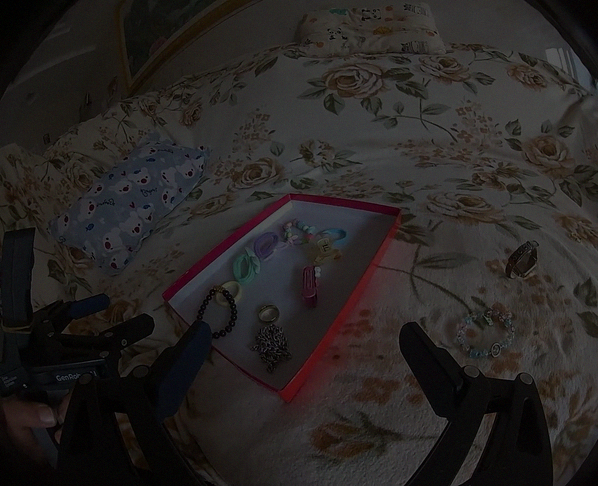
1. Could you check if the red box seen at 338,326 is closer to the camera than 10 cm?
No.
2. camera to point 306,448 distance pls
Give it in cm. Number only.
12.1
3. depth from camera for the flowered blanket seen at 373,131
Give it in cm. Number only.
51.4
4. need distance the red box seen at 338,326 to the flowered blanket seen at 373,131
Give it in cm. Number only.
52.0
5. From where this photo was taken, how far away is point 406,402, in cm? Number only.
12.9
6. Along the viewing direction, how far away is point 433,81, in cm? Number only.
39.7
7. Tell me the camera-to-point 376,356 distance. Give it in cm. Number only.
17.2
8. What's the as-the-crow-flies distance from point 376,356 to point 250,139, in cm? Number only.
67.1
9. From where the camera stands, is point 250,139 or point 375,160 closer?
point 375,160
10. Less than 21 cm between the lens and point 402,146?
No.
